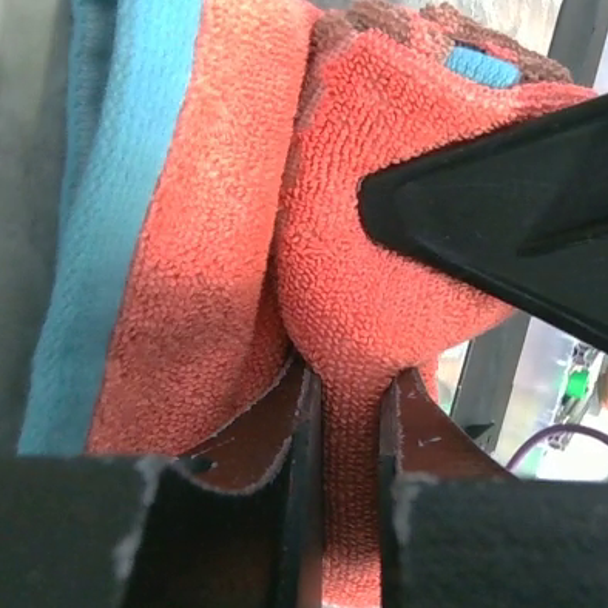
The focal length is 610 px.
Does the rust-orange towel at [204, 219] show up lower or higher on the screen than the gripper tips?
The rust-orange towel at [204, 219] is higher in the photo.
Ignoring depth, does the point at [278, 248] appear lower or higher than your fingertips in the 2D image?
In the 2D image, the point at [278, 248] appears higher than the fingertips.
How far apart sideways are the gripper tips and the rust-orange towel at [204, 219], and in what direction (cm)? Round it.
About 2 centimeters to the left.
